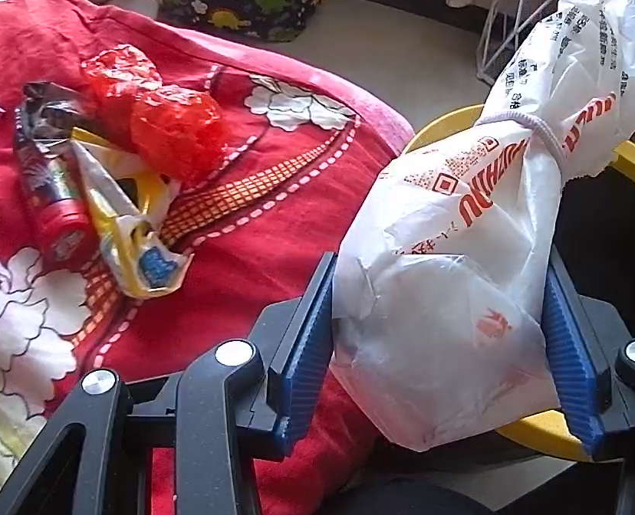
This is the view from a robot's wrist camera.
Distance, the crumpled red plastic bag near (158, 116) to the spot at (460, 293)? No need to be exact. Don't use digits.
Eighteen centimetres.
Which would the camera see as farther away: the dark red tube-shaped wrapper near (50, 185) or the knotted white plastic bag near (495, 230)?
The dark red tube-shaped wrapper.
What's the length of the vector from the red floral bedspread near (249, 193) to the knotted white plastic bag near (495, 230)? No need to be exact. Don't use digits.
Nineteen centimetres.
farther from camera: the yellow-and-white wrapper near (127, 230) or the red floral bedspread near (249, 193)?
The red floral bedspread.
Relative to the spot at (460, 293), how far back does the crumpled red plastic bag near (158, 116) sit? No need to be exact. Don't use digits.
Thirteen centimetres.
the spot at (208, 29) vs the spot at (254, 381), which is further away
The spot at (208, 29).
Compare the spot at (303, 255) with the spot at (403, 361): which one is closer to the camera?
The spot at (403, 361).
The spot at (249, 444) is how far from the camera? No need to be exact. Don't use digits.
Eight centimetres.
